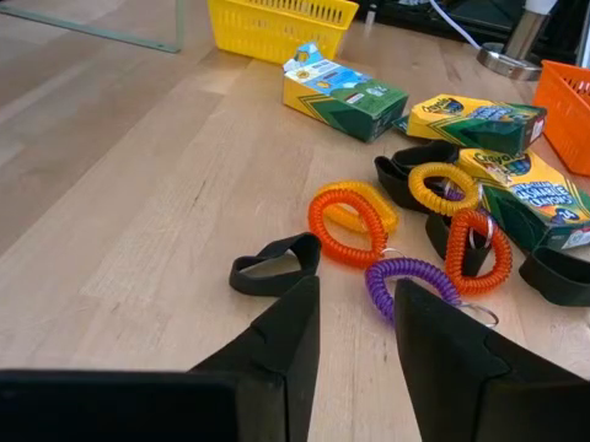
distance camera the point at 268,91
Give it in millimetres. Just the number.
466

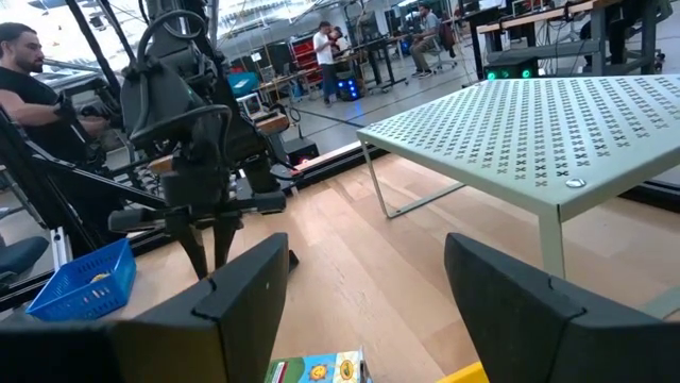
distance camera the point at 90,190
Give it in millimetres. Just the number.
635

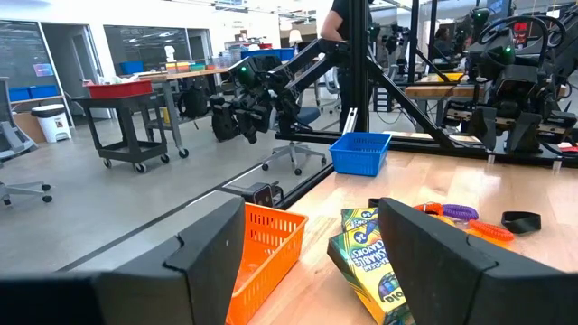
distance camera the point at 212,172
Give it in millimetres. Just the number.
3093

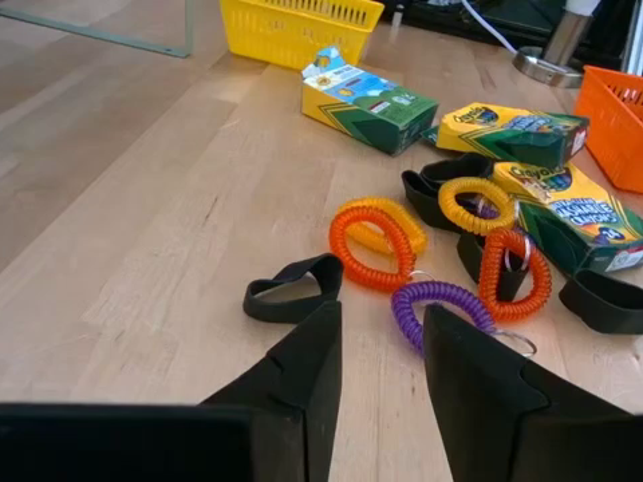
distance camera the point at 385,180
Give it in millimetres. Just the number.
377

